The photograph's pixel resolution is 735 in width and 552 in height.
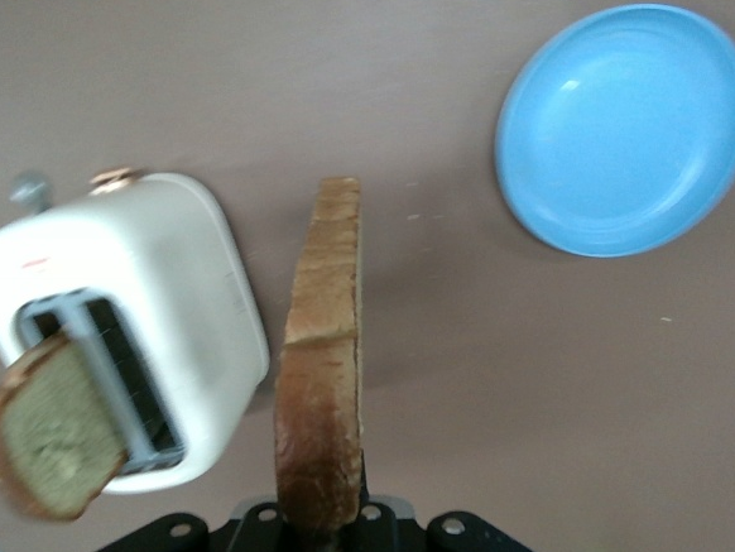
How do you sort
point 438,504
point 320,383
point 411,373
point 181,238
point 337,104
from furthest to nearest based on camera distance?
point 438,504, point 411,373, point 337,104, point 181,238, point 320,383

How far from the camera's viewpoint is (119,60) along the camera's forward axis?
1.376 feet

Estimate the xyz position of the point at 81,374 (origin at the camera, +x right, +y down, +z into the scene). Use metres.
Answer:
(-0.201, 0.069, 0.337)

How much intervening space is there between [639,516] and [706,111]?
44.3cm

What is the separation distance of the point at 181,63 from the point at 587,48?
1.102ft

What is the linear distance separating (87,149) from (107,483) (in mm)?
292

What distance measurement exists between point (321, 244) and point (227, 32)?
340mm

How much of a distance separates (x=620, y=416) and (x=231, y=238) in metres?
0.443

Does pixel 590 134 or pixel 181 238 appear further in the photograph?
pixel 590 134

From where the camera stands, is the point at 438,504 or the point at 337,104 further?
the point at 438,504

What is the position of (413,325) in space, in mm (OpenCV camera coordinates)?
(46, 50, 491)

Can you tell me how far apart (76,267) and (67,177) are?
19.3 cm

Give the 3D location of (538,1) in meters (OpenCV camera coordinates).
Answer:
(0.137, -0.219, 0.396)

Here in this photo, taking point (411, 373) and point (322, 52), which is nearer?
point (322, 52)

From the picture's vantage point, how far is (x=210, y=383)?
0.355 m

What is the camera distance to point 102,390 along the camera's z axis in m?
0.348

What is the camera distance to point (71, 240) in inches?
11.96

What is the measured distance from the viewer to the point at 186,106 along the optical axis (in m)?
0.430

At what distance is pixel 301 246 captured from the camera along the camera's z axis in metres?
0.468

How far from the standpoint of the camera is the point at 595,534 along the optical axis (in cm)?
57.3

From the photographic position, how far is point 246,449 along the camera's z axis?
550 millimetres

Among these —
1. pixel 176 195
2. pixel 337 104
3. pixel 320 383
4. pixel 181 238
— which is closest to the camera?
pixel 320 383

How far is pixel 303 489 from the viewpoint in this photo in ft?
0.339
